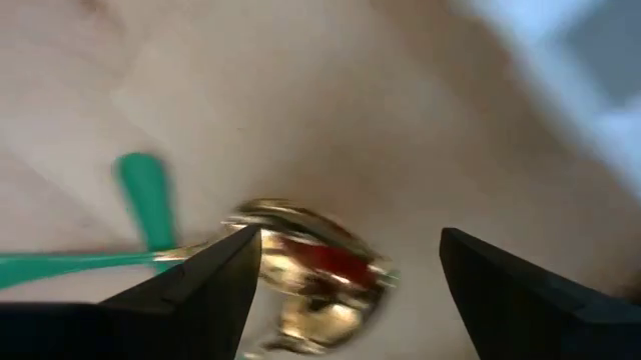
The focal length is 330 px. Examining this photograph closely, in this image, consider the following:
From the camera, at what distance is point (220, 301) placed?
72mm

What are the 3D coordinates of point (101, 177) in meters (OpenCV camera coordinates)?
(-0.095, -0.002, 0.139)

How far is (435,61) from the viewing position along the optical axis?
10.9 centimetres

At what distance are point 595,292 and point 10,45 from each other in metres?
0.205

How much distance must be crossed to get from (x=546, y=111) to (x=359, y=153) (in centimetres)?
6.5

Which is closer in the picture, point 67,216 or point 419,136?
point 419,136

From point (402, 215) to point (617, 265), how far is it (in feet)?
0.266

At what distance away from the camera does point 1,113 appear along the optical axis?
0.137 m

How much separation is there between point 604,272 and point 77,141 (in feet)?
0.710

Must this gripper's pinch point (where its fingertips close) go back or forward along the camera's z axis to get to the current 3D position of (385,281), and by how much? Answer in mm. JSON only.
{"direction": "forward", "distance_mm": 24}

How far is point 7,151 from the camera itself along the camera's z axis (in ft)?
0.466

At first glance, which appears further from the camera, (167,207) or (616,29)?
(167,207)

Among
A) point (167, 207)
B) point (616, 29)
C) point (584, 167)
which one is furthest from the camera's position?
point (167, 207)

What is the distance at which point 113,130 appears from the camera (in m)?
0.132

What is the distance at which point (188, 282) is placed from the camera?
6.5cm

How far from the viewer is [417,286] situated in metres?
0.133

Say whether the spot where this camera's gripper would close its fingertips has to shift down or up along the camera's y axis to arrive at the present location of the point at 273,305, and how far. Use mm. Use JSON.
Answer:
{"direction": "down", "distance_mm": 37}

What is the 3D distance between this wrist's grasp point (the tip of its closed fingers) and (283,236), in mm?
32

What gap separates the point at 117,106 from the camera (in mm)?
129

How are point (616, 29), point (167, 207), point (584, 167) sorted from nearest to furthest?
point (616, 29), point (584, 167), point (167, 207)

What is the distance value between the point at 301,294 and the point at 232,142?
0.068 meters

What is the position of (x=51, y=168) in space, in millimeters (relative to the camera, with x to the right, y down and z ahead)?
(-119, -6, 141)

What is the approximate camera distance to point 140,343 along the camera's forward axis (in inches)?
1.77

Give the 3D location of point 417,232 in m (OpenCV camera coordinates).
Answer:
(0.037, 0.020, 0.127)

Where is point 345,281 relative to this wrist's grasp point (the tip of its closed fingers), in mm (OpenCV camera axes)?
(-1, 21, 20)

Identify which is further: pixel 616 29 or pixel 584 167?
pixel 584 167
